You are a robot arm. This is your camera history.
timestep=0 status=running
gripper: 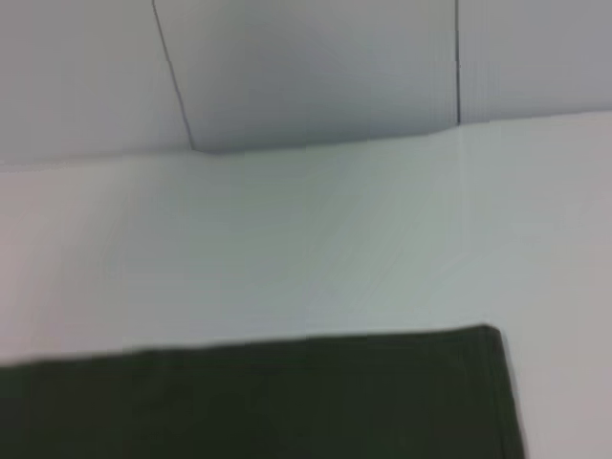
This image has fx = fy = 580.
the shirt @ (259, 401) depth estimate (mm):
441
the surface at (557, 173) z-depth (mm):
655
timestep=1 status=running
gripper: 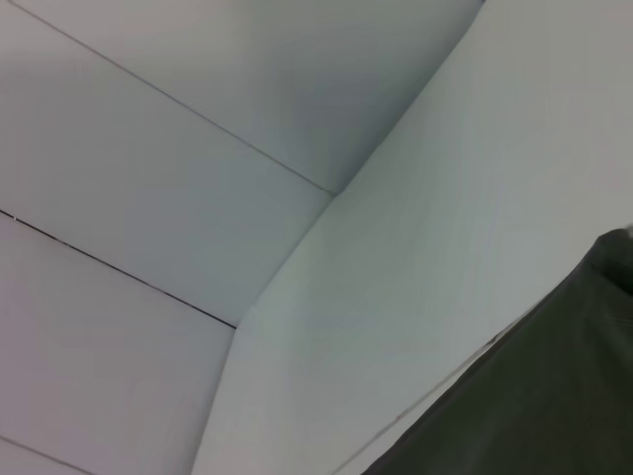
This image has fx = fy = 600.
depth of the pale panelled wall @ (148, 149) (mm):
1043
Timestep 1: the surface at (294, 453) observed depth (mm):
664
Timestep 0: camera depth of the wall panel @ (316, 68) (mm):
800
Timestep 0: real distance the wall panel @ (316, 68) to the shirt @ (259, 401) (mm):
505
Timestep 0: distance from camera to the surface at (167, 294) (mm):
592
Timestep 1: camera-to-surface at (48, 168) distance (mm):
1073
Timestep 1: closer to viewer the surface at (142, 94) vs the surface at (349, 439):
surface at (349, 439)
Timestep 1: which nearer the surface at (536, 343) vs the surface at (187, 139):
surface at (536, 343)
